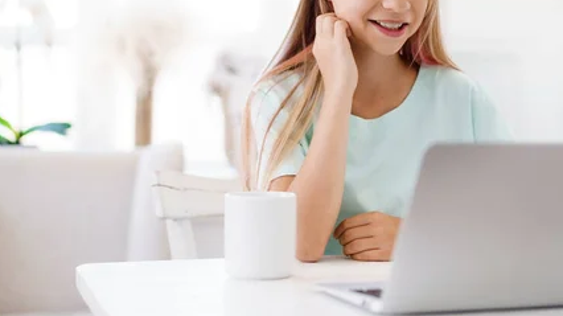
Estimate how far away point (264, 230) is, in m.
0.864
